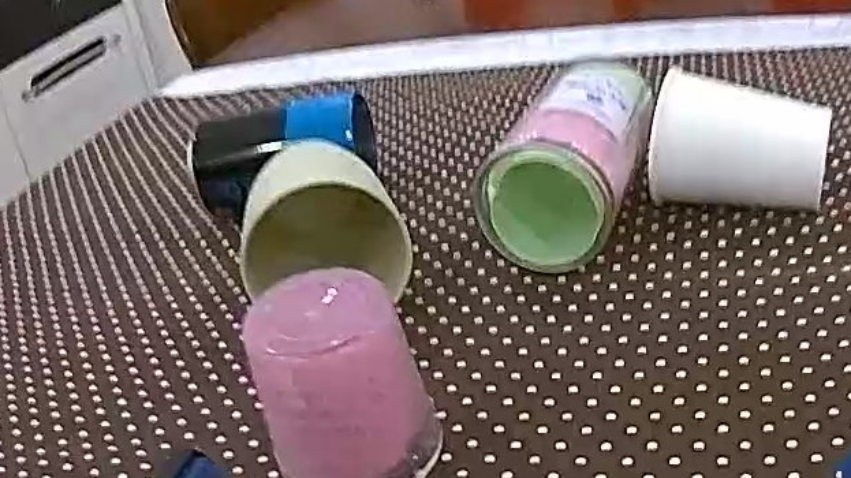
In standard image pixel coordinates, would the check x(the green lid) > x(the beige cup at pixel (325, 213)) pass?

yes

Counting pixel columns from the left edge, does the white paper cup at pixel (720, 145) come before the middle column?

no

If this photo were printed on thin paper and viewed from the back against a light, which side would the white paper cup at pixel (720, 145) be on, left or right?

left

Moving a pointer rightward across the image, is the beige cup at pixel (325, 213) reached after the green lid?

no

